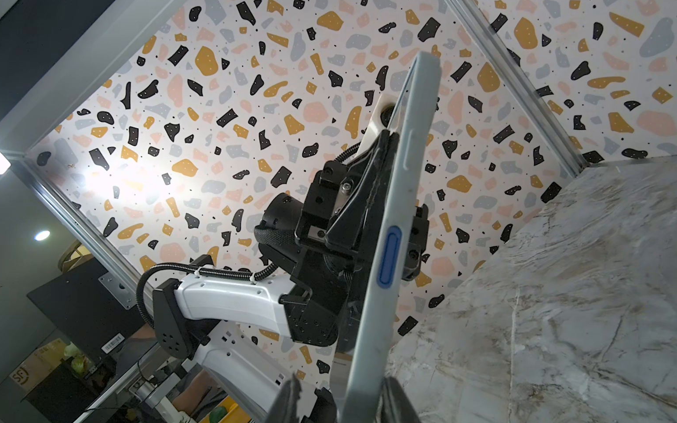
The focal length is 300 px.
Which of pixel (587, 371) and pixel (442, 421) is at the front, depth-wise? Reply in plain English.
Measured from the camera, the closer of pixel (587, 371) and pixel (442, 421) is pixel (587, 371).
Which of pixel (242, 339) and pixel (300, 133) is at the front, depth-wise? Reply in plain English.
Measured from the camera, the closer of pixel (242, 339) and pixel (300, 133) is pixel (242, 339).
Which of pixel (423, 231) and pixel (455, 197) is at the front, depth-wise? Reply in plain English.
Measured from the camera, the closer of pixel (423, 231) and pixel (455, 197) is pixel (423, 231).
camera to pixel (239, 93) distance pls
Reply in plain English.
The camera sees pixel (239, 93) at a depth of 764 mm.
